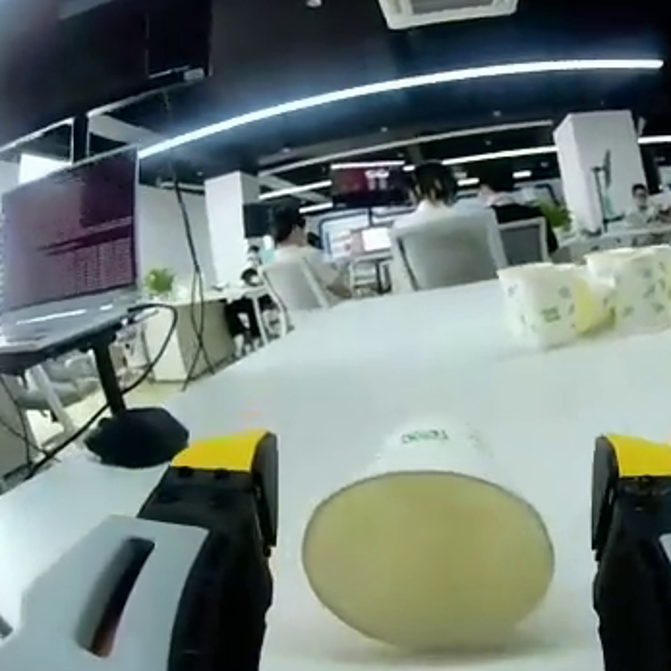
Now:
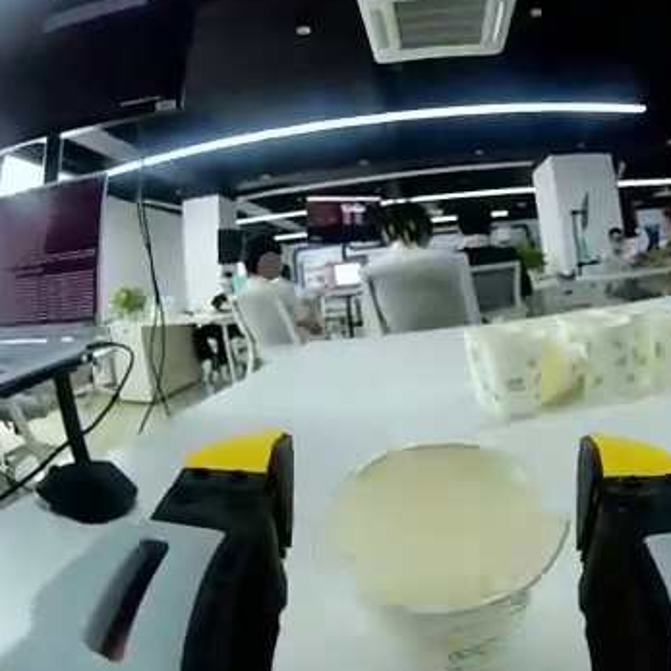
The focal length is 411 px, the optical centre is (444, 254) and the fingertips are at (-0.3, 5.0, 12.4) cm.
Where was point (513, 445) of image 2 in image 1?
[551, 374]
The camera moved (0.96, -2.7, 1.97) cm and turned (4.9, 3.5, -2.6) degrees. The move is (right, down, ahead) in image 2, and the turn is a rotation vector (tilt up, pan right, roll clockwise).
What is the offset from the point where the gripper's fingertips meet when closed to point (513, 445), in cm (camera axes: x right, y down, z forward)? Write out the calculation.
In image 1: (551, 374)
Lens distortion: too large to triangulate
Estimated depth ≈ 32.8 cm
Right of the camera ≈ 6.0 cm
Down from the camera ≈ 16.7 cm
From the fingertips = (right, down, depth) - fingertips = (6.0, 16.7, 32.8) - (-0.3, 5.0, 12.4) = (6.3, 11.7, 20.4) cm
Is that point where the fingertips would close? no
